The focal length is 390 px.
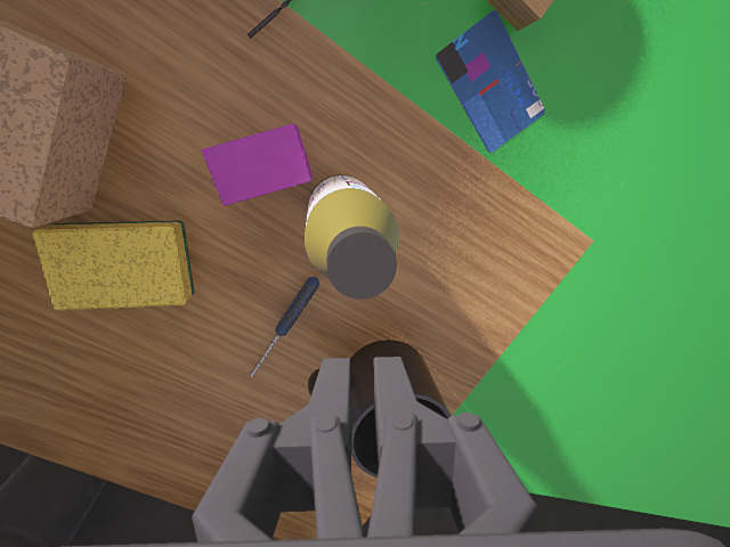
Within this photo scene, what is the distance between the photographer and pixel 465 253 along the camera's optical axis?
34.3 cm

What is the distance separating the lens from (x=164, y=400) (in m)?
0.355

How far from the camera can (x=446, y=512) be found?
0.703m

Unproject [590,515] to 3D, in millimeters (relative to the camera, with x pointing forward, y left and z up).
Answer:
(819, -472, -508)

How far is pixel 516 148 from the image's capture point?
0.319 metres

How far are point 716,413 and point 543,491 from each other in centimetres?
21.4

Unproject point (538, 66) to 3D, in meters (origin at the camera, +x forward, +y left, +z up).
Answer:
(0.300, -0.134, 0.159)

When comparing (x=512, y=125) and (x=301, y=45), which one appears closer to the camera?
(x=301, y=45)

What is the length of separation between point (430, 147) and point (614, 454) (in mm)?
405

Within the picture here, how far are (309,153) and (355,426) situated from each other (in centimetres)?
21.0

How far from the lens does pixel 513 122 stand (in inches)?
12.24

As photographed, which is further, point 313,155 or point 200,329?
point 200,329

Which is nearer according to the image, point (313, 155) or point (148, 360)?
point (313, 155)

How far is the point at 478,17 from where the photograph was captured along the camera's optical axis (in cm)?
28.5

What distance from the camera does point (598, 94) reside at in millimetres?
312

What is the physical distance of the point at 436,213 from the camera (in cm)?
32.8

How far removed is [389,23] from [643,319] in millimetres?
360
